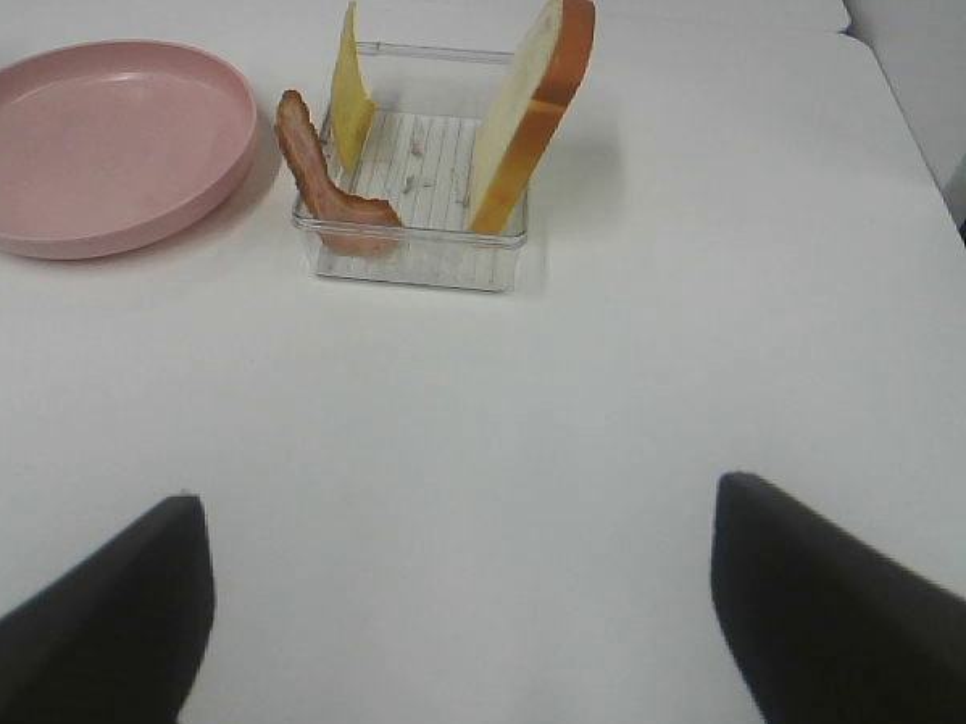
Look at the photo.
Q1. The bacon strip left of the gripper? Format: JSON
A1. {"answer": true}

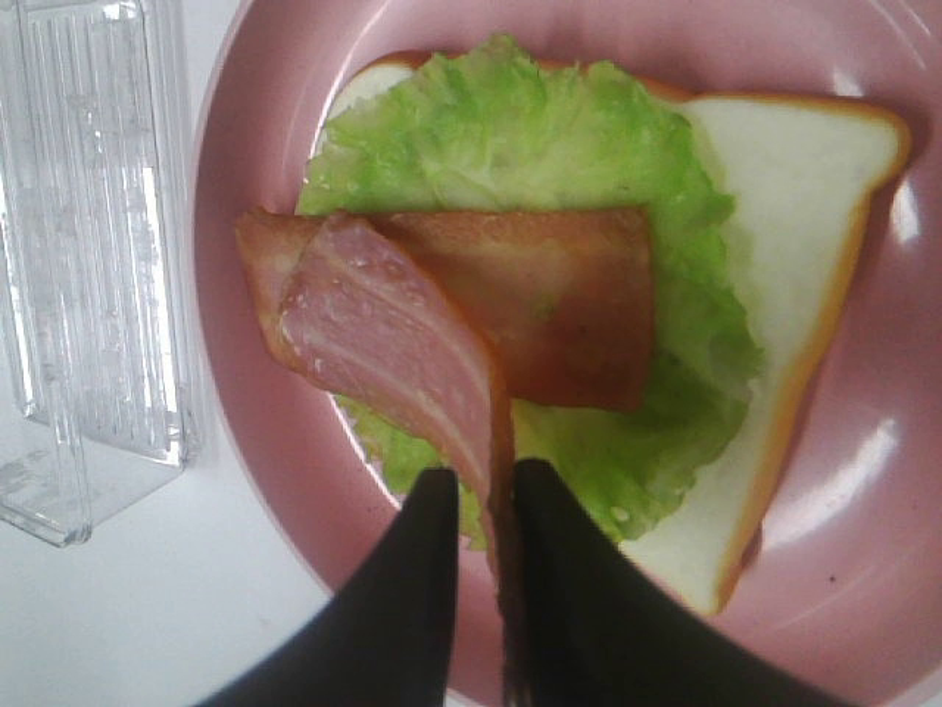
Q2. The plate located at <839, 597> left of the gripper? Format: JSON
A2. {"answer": false}

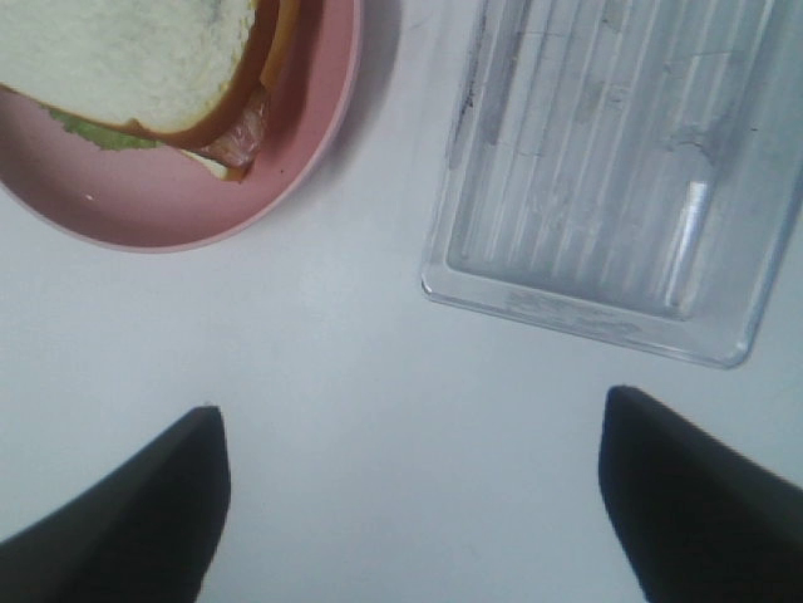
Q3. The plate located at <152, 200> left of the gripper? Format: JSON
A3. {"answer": true}

